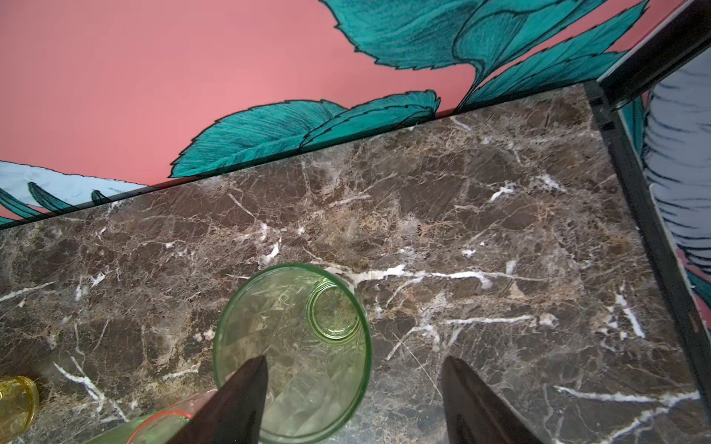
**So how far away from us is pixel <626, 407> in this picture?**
Approximately 0.223 meters

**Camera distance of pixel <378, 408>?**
Approximately 0.246 meters

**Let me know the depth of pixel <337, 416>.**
Approximately 0.122 meters

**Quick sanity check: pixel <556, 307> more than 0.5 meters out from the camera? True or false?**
False

